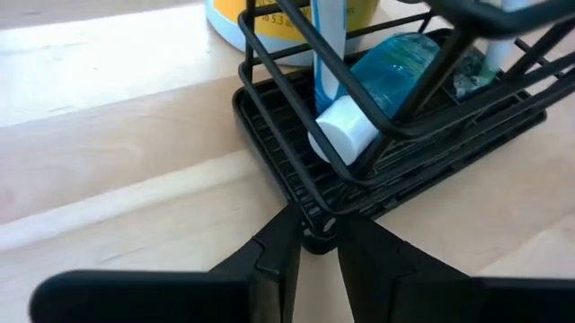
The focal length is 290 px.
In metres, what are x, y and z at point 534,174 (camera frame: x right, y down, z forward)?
(0.134, 0.006, 0.158)

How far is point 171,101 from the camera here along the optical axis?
0.15 meters

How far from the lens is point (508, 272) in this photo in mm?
127

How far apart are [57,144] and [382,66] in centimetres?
14.7

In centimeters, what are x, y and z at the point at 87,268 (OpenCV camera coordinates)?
(-7.3, 3.8, 10.4)

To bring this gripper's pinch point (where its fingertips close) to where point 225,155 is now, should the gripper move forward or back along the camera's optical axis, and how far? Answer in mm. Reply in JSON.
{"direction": "forward", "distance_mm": 26}

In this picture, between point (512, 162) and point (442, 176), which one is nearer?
point (442, 176)

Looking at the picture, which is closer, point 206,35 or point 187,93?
point 187,93

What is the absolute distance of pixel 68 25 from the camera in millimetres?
161

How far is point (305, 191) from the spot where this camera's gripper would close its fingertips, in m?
0.01

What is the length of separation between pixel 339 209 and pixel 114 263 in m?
0.08

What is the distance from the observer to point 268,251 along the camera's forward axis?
0.07m

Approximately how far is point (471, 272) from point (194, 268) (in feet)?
0.38

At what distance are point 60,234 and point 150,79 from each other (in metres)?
0.08

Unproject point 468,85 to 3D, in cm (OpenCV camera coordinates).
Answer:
(9.4, -4.1, 15.2)

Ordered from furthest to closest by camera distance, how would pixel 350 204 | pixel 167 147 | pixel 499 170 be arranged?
pixel 499 170 > pixel 167 147 > pixel 350 204

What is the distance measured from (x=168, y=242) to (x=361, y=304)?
0.247 ft

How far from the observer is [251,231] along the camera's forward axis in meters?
0.12

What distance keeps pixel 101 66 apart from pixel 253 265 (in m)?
0.15

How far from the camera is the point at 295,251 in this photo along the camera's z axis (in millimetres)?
76

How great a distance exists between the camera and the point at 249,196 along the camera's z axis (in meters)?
0.13

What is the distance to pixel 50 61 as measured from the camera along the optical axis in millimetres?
147

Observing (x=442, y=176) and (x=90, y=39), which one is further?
(x=90, y=39)

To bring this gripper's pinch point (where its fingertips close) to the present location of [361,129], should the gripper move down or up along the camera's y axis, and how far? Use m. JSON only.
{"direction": "up", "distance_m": 0.032}

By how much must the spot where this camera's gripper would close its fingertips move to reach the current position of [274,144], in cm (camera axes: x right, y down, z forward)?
(-1.7, -2.8, 1.9)

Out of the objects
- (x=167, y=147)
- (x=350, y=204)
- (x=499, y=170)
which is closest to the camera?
(x=350, y=204)

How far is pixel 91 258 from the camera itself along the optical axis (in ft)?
0.35
